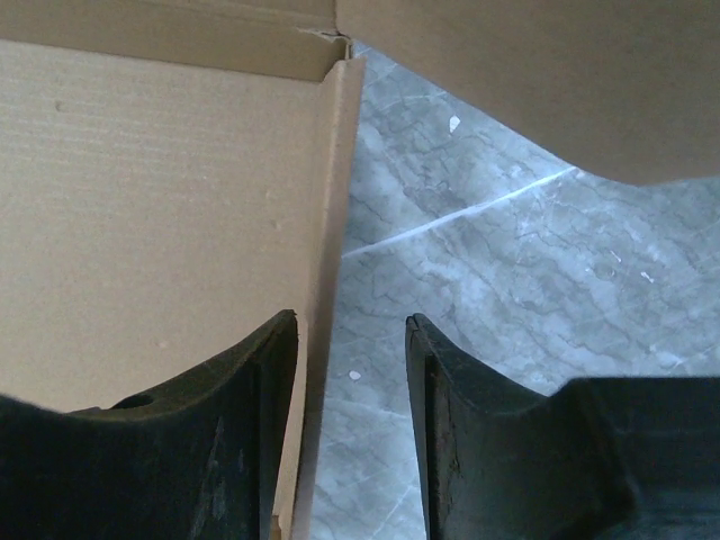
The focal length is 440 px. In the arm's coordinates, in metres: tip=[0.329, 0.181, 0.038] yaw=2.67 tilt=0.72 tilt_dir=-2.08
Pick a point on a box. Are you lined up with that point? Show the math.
Box: at (178, 132)
Where the gripper would land if it went straight down: (358, 297)
Error right in the image ≈ -0.066 m
Error up in the image ≈ 0.063 m
Image right, in the arm's axes = (cos(yaw), sin(yaw)) = (cos(2.67), sin(2.67)) = (-0.891, 0.454)
Image up, in the arm's axes = (-sin(yaw), cos(yaw)) = (-0.454, -0.891)
Move = error right × image right + error up × image up = -0.066 × (-0.891, 0.454) + 0.063 × (-0.454, -0.891) = (0.030, -0.086) m
Goal = tip + move = (0.329, 0.181) + (0.030, -0.086) = (0.359, 0.095) m
Length of the move = √(0.030² + (-0.086)²) = 0.091 m
Lined up (within 0.02 m)? 0.091 ≥ 0.02, so no
